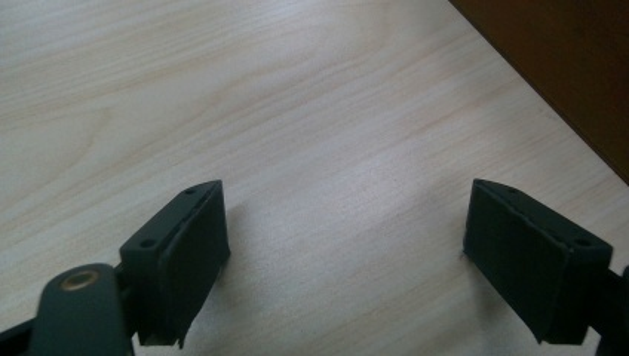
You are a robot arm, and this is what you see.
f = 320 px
Report the depth value at the spot at (119, 157).
12.1 centimetres

4.7 centimetres — is the spot at (48, 202) closer than that to the camera? Reply YES or NO.
NO

Say how far the table at pixel (297, 111) is from the spot at (177, 318). Don't guess: give "null" if it isn't shown.
8.6 centimetres

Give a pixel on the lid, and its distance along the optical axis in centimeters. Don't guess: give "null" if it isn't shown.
null

